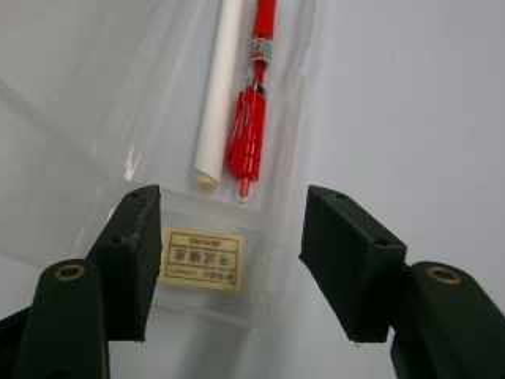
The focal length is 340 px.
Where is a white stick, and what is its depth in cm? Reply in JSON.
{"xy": [216, 122], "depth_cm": 16.5}
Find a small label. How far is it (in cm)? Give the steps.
Location: (202, 255)
Opposite edges: (199, 285), (206, 230)
Span in the image = sqrt((206 - 199)^2 + (285 - 230)^2) = 55 px
Actual span: about 2.2 cm
Depth = focal length * actual span / span in the image = 340 * 2.2 / 55 = 13.6 cm
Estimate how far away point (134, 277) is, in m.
0.07
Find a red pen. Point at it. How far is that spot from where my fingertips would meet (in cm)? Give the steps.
Where the fingertips would meet: at (232, 212), depth: about 11.4 cm
Red pen: at (243, 149), depth: about 16.1 cm
Ahead = object depth - fingertip depth = 16.1 - 11.4 = 4.7 cm
Right of the fingertips: about 0.9 cm
Down from the fingertips: about -2.6 cm
Distance = sqrt(ahead^2 + right^2 + down^2) = sqrt(4.7^2 + 0.9^2 + (-2.6)^2) = 5.4 cm
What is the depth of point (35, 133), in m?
0.12
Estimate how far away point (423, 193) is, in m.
0.16
